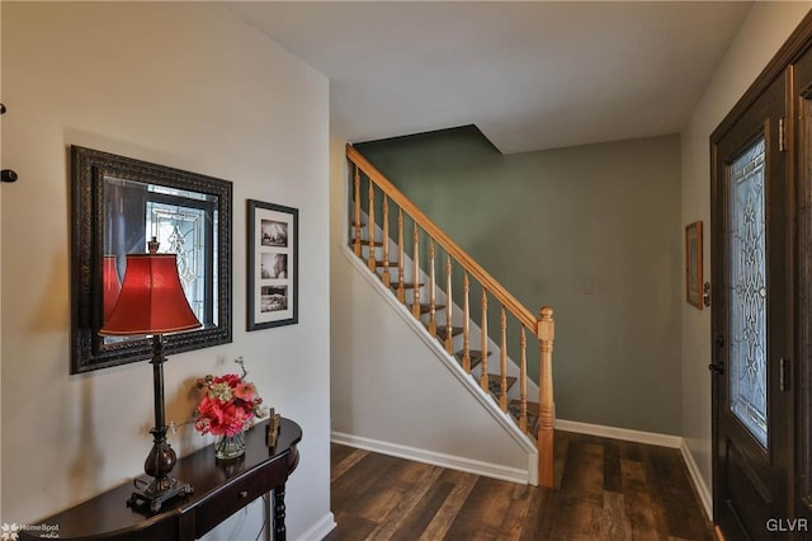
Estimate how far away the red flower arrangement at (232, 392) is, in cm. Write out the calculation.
Endpoints: (192, 422), (257, 390)
Real size ≈ 25.8 cm
Apparent size = √((257 - 192)² + (422 - 390)²) = 72 px
Focal length ≈ 410 px
Depth = focal length × real size / apparent size = 410 × 25.8 / 72 = 146.9 cm
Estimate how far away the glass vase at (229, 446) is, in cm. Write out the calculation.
Endpoints: (214, 446), (245, 446)
Real size ≈ 11.4 cm
Apparent size = 245 - 214 = 31 px
Depth = focal length × real size / apparent size = 410 × 11.4 / 31 = 150.8 cm
